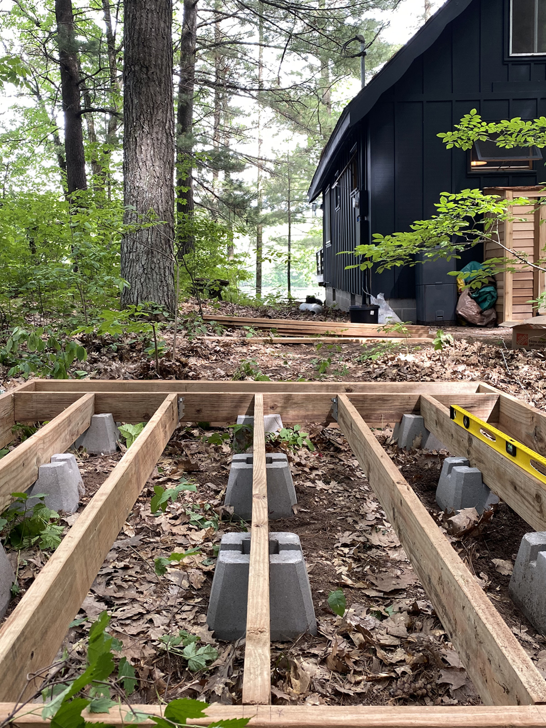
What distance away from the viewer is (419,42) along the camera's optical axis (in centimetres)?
998

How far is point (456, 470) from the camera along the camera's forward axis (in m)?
3.21

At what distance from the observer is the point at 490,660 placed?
160 centimetres

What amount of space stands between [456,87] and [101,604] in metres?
11.0

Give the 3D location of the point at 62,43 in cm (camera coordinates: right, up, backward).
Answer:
(-368, 562, -1063)

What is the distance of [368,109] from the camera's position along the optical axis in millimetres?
10037

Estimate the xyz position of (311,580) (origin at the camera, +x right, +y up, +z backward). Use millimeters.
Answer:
(164, -912, -2676)

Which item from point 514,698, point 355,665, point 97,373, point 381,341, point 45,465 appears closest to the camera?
point 514,698

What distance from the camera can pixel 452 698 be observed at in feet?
6.60

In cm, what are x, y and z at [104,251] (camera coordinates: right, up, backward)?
(-163, 109, -596)

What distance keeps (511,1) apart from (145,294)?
8.57 metres

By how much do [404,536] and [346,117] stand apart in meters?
9.38

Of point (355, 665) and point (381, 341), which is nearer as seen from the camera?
point (355, 665)

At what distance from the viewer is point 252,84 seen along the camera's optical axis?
53.8 ft

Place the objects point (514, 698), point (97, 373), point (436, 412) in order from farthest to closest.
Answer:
point (97, 373), point (436, 412), point (514, 698)

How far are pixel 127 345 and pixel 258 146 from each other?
1229 inches

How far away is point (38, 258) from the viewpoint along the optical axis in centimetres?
726

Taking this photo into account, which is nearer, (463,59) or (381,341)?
(381,341)

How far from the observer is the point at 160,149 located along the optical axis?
7.56m

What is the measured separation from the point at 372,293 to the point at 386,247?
193 inches

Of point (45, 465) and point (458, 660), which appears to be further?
point (45, 465)

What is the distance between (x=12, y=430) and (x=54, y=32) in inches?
350

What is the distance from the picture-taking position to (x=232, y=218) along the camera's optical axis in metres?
17.2
